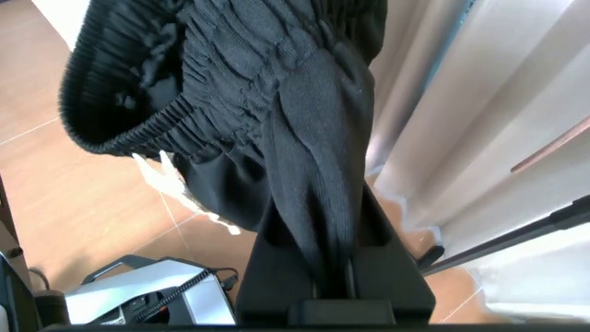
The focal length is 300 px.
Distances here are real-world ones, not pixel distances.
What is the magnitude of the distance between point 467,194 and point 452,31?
0.475m

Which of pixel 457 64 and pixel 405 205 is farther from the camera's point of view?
pixel 405 205

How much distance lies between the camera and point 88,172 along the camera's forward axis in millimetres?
1267

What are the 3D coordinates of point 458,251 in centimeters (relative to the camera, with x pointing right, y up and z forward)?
(56.4, -29.2, 100.1)

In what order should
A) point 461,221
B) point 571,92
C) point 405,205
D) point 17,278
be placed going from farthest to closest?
point 405,205, point 461,221, point 571,92, point 17,278

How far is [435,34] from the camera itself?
62.9 cm

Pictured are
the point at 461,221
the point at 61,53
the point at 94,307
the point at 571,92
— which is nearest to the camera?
the point at 571,92

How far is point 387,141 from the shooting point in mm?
1031

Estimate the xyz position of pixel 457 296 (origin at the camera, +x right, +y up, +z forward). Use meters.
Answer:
(0.606, -0.481, 1.079)

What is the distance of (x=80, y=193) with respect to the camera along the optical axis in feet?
4.005

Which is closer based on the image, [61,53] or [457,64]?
[457,64]

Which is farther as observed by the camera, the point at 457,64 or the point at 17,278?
the point at 457,64

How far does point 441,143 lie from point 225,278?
0.748m

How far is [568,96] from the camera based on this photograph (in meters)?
0.490

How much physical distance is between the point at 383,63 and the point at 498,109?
1.150ft

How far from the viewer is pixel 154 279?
84.9 centimetres

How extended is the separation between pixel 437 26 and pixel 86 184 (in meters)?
1.383

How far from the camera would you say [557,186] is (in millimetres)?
587

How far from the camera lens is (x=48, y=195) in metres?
1.214

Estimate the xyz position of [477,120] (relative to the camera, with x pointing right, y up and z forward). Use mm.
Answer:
(442, 109, 706)

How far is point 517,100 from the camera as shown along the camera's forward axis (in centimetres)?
55.8

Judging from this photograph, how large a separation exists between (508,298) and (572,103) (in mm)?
710

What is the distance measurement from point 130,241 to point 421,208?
109.9 cm
